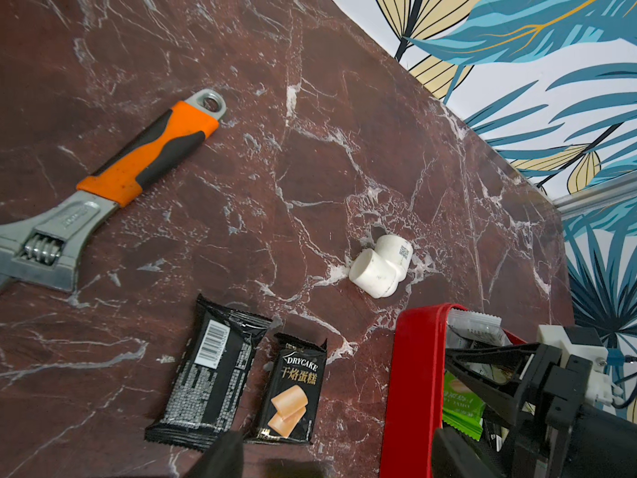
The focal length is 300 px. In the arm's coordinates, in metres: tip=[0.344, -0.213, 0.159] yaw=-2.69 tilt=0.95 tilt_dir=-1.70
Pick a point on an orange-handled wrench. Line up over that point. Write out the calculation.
Orange-handled wrench: pixel (44, 225)
Spot straight below the gripper: (213, 402)
Offset right in the picture ~ -0.098 m
Offset up in the picture ~ 0.090 m
Picture right, in the arm's axes = (cos(yaw), sin(yaw)) = (cos(-2.69), sin(-2.69)) = (-0.900, -0.436)
Picture up, in the arm's axes = (-sin(yaw), cos(yaw)) = (0.436, -0.900)
Move = offset right * picture right + offset up * picture up = -0.098 * (-0.900, -0.436) + 0.090 * (0.436, -0.900) = (0.127, -0.038) m
New position = tip + move = (0.344, -0.213) + (0.127, -0.038) = (0.471, -0.251) m
Distance to move = sqrt(0.127**2 + (-0.038)**2) = 0.133 m
Lined up already (within 0.02 m)? 0.133 >= 0.02, so no
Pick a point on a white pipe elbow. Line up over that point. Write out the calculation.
White pipe elbow: pixel (383, 268)
Spot straight below the gripper: (213, 402)
Offset right in the picture ~ 0.130 m
Offset up in the picture ~ 0.099 m
Picture right, in the arm's axes = (cos(yaw), sin(yaw)) = (cos(-2.69), sin(-2.69)) = (-0.900, -0.436)
Picture up, in the arm's axes = (-sin(yaw), cos(yaw)) = (0.436, -0.900)
Move = offset right * picture right + offset up * picture up = 0.130 * (-0.900, -0.436) + 0.099 * (0.436, -0.900) = (-0.074, -0.146) m
New position = tip + move = (0.344, -0.213) + (-0.074, -0.146) = (0.270, -0.359) m
Distance to move = sqrt((-0.074)**2 + (-0.146)**2) = 0.164 m
Lined up already (within 0.02 m)? 0.164 >= 0.02, so no
